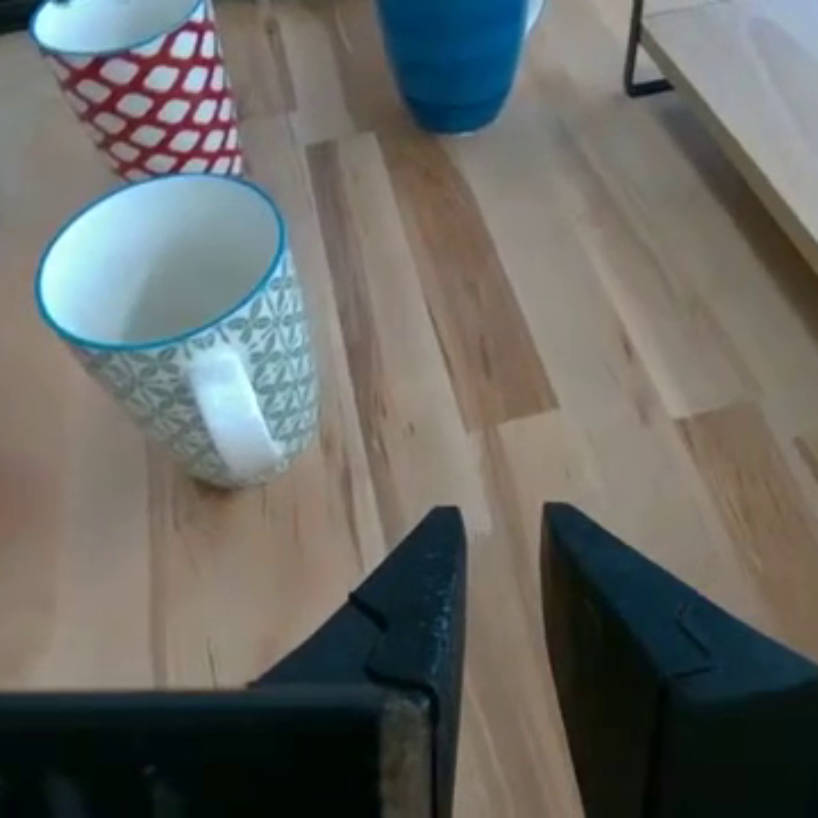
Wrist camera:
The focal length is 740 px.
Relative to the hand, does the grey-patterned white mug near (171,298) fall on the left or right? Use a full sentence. The grey-patterned white mug near (171,298) lies to the gripper's left.
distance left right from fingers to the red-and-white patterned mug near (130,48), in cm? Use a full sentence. Measured left/right from the fingertips, the red-and-white patterned mug near (130,48) sits 14.8 cm to the left.
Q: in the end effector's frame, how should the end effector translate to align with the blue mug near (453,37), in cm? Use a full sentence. Lining up the fingers on the blue mug near (453,37) means moving them 0.1 cm to the left and 10.3 cm up.
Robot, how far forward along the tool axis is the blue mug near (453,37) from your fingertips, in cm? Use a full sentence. The forward offset of the blue mug near (453,37) from the gripper's fingertips along the gripper's pointing direction is 33.7 cm.
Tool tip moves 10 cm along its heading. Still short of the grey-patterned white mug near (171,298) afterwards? yep
